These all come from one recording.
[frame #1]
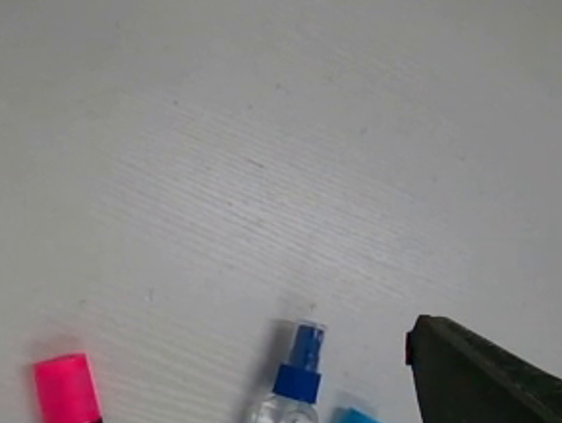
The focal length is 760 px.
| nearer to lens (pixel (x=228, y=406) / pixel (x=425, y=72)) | pixel (x=228, y=406) |
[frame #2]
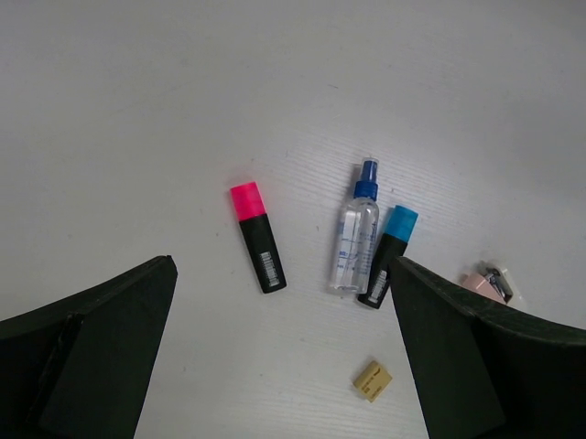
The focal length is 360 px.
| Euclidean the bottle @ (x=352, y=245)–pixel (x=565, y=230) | 26.0 centimetres |
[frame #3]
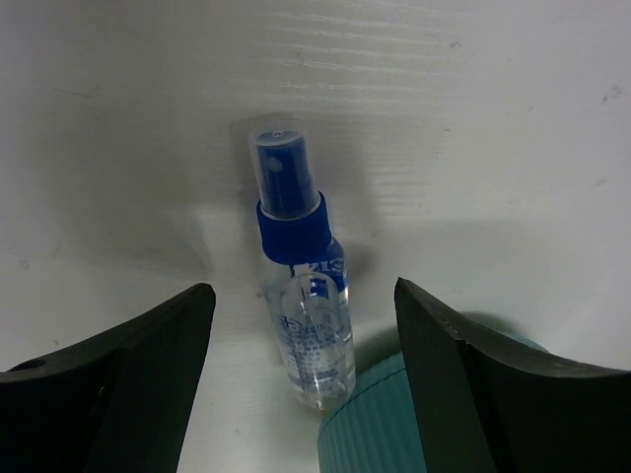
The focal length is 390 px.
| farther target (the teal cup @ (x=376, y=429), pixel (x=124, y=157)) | the teal cup @ (x=376, y=429) |
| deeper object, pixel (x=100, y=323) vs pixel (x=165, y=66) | pixel (x=100, y=323) |
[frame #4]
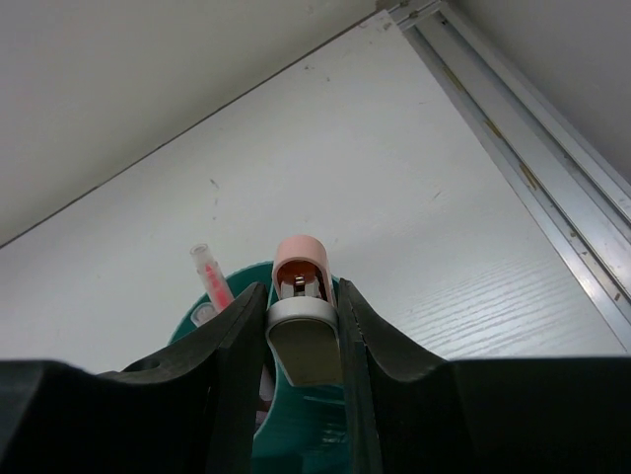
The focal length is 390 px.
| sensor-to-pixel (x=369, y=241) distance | 32.2 centimetres |
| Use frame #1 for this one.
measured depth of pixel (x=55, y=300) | 35.8 centimetres |
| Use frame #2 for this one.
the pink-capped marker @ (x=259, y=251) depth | 33.4 centimetres |
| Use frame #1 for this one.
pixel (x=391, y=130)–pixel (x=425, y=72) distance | 4.2 centimetres |
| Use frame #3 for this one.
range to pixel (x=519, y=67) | 12.5 centimetres |
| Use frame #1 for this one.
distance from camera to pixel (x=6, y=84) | 35.8 centimetres |
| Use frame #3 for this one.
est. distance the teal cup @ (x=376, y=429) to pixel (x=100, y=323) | 12.8 centimetres |
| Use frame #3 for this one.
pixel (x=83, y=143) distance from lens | 11.4 centimetres |
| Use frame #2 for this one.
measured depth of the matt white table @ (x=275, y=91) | 35.9 centimetres |
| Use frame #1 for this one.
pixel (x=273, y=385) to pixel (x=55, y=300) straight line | 12.2 centimetres |
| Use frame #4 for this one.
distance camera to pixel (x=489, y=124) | 34.1 centimetres |
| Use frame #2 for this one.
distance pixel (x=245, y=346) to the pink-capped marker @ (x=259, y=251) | 9.2 centimetres |
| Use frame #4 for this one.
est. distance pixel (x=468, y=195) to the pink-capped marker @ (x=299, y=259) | 20.4 centimetres |
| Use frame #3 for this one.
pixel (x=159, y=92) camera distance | 10.9 centimetres |
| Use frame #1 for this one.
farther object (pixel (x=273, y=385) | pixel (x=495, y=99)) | pixel (x=495, y=99) |
